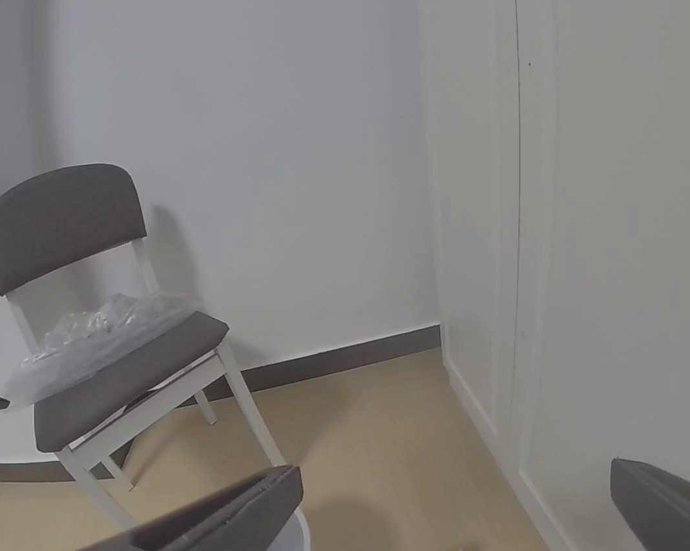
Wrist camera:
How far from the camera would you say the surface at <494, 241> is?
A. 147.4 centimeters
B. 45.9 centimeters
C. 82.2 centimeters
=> B
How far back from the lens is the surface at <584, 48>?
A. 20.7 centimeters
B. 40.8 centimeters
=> A
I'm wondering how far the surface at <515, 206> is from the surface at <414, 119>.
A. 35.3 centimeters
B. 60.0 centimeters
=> B
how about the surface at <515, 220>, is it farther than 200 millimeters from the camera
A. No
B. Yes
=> B
